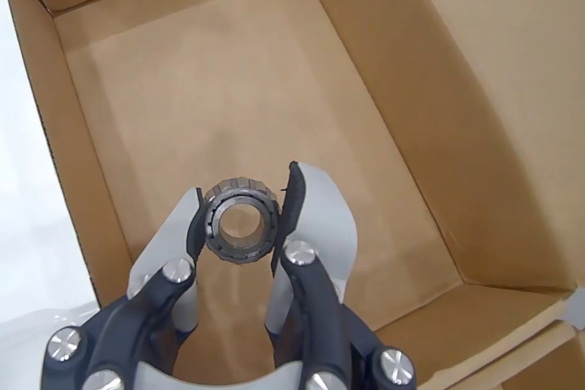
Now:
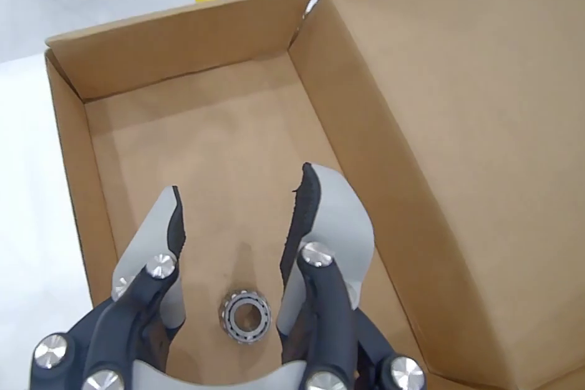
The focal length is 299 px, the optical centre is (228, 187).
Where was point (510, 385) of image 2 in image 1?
[566, 282]
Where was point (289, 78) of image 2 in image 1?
out of view
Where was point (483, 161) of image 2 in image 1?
[525, 26]
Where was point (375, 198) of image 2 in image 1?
[395, 91]
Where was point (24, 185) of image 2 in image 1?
out of view
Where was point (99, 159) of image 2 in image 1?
[77, 76]
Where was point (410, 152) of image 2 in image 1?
[437, 21]
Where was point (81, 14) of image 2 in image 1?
out of view
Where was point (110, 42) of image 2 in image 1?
out of view
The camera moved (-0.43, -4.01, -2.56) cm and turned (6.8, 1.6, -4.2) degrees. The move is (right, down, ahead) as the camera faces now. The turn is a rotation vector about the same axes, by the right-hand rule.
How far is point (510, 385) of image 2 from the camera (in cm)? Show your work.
Match in image 1: (566, 282)
Lens distortion: too large to triangulate
Depth by eye ≈ 15.3 cm
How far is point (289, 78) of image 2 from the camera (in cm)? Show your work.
Match in image 1: out of view, so can't triangulate
Depth by eye ≈ 27.4 cm
